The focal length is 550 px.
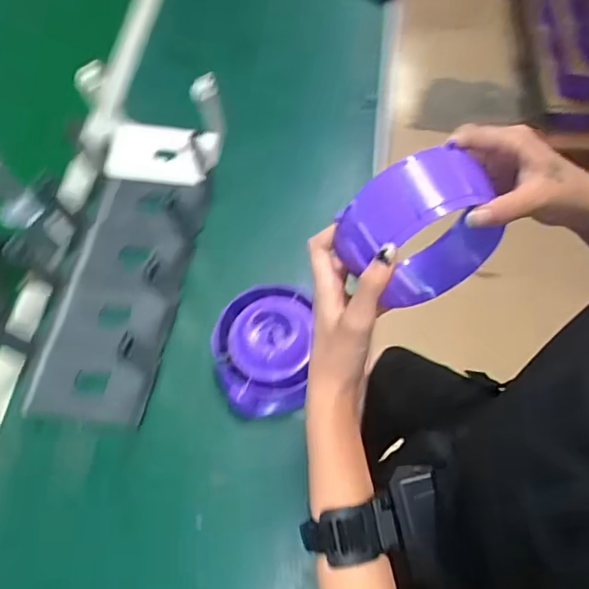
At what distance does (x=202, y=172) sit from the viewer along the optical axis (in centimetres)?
77.7

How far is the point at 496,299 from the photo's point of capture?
0.63m

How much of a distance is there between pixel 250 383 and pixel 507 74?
5.664 ft

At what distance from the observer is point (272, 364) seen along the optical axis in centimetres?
59.9

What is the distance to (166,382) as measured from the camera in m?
0.67

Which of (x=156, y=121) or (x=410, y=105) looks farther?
(x=410, y=105)

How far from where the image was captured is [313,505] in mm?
377

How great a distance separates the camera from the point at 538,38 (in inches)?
71.60

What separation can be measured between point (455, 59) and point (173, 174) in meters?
1.44

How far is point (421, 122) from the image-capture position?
1890mm

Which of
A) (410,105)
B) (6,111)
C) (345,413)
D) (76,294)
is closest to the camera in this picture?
(345,413)

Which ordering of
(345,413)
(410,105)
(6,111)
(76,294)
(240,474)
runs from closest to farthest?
(345,413) → (240,474) → (76,294) → (410,105) → (6,111)

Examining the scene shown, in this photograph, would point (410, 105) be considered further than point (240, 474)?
Yes

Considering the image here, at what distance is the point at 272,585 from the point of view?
1.834 feet

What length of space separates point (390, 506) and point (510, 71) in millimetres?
1876

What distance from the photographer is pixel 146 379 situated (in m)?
0.63

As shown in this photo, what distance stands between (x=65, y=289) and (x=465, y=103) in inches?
64.17

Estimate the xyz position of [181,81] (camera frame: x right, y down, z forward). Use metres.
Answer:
(-0.181, -0.340, 0.881)

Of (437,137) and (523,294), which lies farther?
(437,137)

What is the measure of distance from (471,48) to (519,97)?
24.0 cm

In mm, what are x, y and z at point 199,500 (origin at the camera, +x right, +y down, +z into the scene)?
(-102, 220, 591)

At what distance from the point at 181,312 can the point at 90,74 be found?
1.058 feet

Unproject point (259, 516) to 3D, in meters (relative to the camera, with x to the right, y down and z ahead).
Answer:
(-0.037, 0.237, 0.588)
